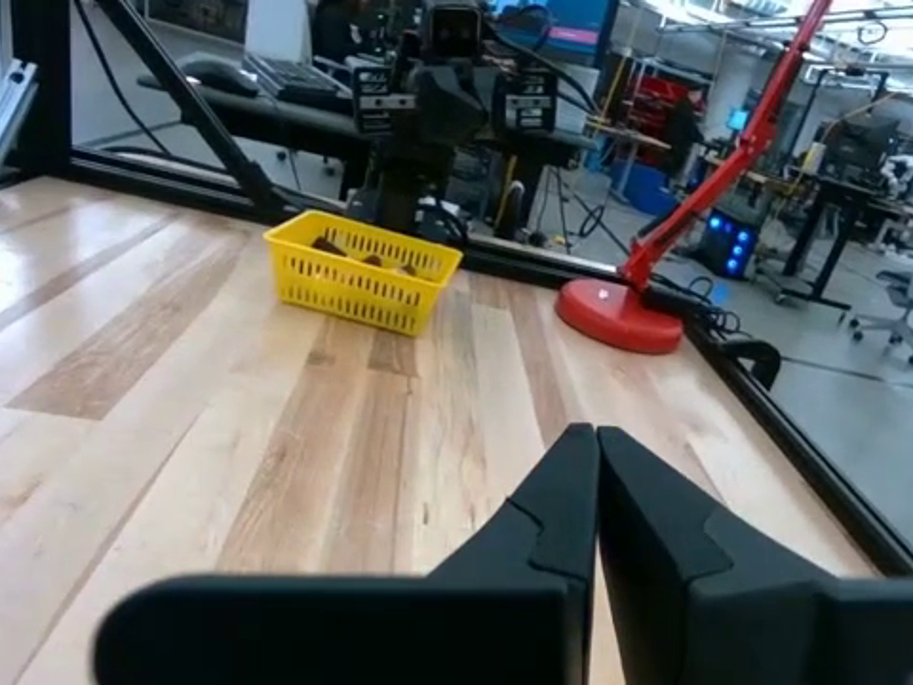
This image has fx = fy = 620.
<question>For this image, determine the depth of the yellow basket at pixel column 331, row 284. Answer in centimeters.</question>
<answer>51.9</answer>
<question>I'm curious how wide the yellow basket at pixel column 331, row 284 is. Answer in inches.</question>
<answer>5.6</answer>
